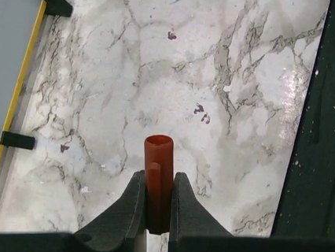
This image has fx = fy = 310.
the short orange-red plastic tube at pixel (157,154) separation from fingertips (centimetres):
4.1
